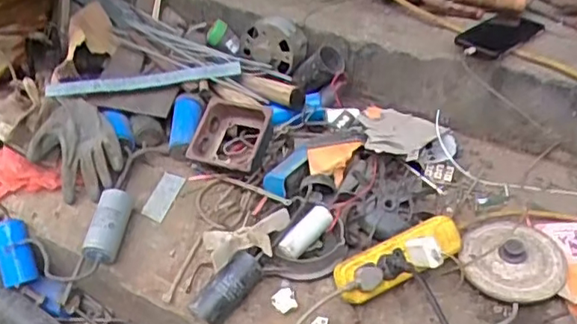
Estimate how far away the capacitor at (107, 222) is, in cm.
89.9
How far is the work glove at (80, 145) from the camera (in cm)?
102.6
